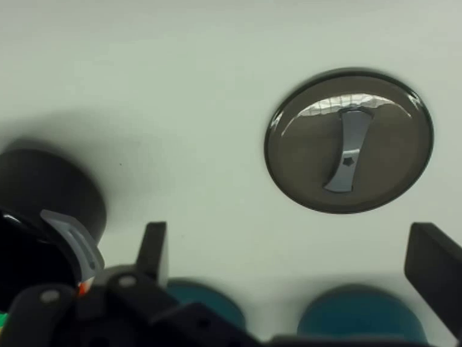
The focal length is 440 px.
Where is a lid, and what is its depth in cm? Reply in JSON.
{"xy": [350, 126], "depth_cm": 30.1}
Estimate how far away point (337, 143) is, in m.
0.313
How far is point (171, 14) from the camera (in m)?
0.286
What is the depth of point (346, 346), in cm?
9.4
